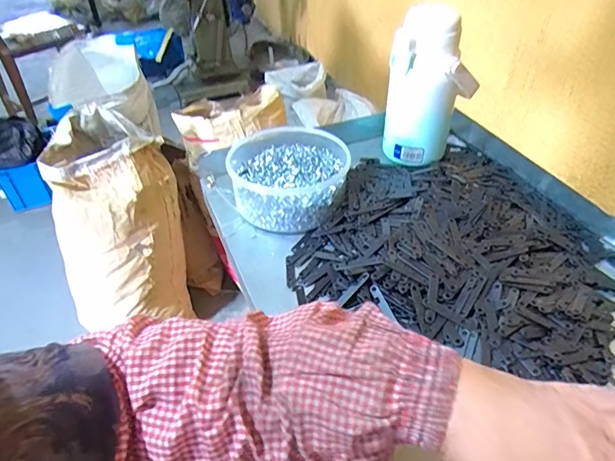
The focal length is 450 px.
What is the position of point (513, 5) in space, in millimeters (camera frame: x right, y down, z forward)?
(663, -723, 1462)

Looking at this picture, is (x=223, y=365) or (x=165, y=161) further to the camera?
(x=165, y=161)

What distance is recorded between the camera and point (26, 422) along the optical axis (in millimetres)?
226

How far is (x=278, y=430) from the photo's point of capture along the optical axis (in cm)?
26.0

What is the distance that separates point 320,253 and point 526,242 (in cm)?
22.4

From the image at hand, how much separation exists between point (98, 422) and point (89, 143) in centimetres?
136.5

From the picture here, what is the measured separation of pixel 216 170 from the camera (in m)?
0.646

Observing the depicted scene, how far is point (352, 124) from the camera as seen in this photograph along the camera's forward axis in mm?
706

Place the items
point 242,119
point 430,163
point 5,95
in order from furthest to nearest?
point 5,95
point 242,119
point 430,163

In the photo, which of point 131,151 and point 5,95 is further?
point 5,95

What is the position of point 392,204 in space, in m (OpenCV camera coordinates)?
(0.102, -0.031, 0.548)

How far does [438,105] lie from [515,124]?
1154 millimetres

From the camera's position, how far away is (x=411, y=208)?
0.534 metres

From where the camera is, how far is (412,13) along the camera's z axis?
0.553m

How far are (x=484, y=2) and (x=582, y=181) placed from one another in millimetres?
711

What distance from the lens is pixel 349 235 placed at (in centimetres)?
52.4

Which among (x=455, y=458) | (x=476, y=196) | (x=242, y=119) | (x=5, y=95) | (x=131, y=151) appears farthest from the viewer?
(x=5, y=95)

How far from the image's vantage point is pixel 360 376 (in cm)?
24.8

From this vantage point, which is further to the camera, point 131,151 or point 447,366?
point 131,151

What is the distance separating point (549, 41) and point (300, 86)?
1.181 meters

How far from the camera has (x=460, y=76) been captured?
1.876ft

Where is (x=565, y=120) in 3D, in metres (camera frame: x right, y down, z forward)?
(0.798, -0.341, 1.409)

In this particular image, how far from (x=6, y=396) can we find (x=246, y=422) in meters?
0.125
